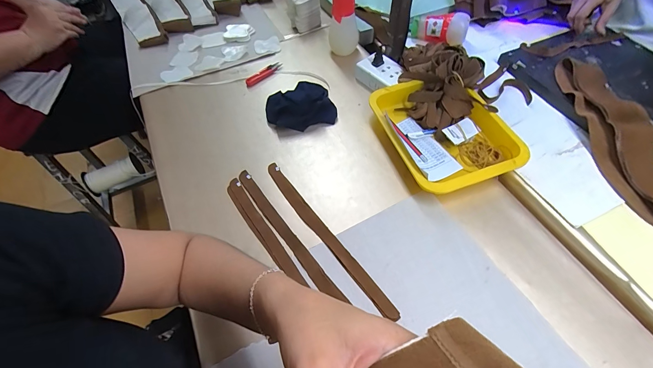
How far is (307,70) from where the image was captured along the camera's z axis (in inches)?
26.63

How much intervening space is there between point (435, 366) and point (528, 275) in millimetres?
364

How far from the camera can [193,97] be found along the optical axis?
0.665 m

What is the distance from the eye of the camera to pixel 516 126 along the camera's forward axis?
56.9 centimetres

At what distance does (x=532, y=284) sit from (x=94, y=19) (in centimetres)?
152.2

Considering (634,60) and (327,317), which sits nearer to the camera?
(327,317)

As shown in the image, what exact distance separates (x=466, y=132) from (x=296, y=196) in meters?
0.321

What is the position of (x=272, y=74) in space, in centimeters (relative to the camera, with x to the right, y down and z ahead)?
(-12.6, -25.5, 68.9)

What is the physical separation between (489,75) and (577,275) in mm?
433

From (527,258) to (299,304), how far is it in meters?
0.400

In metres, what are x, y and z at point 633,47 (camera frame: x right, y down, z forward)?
(0.684, -0.303, 0.661)

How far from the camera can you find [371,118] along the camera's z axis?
0.600 m

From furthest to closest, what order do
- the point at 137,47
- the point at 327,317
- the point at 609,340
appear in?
the point at 137,47
the point at 609,340
the point at 327,317

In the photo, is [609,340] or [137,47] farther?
[137,47]

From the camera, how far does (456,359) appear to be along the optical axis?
14.4cm

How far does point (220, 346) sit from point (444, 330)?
0.360 m

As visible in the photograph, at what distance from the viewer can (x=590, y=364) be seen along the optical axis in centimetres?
35.7

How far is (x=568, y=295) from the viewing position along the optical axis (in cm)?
40.5

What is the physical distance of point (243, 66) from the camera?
703 mm

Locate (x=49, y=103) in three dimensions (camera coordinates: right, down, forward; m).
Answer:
(-0.709, -0.207, 0.757)

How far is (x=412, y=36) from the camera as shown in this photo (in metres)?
0.726

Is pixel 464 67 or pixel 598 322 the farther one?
pixel 464 67

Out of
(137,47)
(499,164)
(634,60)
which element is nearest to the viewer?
(499,164)
